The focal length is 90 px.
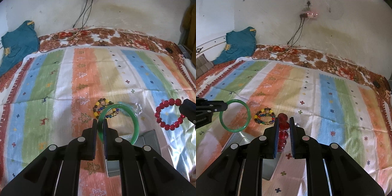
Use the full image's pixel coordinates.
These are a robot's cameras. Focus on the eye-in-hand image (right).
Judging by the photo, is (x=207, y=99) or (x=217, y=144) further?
(x=207, y=99)

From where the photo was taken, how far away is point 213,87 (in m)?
0.39

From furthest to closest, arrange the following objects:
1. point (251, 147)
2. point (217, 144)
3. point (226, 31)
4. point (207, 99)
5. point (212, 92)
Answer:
point (226, 31), point (212, 92), point (207, 99), point (217, 144), point (251, 147)

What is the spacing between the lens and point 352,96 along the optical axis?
1.636 feet

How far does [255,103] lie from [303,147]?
1.112 ft

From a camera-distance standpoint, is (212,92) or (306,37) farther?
(306,37)

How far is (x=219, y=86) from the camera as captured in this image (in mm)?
407

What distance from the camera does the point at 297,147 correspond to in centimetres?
7.1

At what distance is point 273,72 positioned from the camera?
1.806 feet

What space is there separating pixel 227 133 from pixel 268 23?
3.506 ft

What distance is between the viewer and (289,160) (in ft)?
0.73

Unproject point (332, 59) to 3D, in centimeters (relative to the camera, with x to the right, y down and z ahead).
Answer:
(37.0, -36.6, 77.6)

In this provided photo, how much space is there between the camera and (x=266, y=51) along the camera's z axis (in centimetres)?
80.4

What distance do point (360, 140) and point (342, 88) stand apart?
0.35m

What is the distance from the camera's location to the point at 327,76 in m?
0.62

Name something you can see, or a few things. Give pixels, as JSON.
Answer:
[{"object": "green bangle", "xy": [248, 109]}, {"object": "red bead bracelet", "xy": [284, 125]}, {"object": "shiny metal tray", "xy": [237, 141]}, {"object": "multicoloured bead bracelet", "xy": [265, 116]}]

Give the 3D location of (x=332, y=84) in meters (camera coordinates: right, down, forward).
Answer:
(0.249, -0.086, 0.556)

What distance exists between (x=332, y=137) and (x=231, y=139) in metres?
0.33
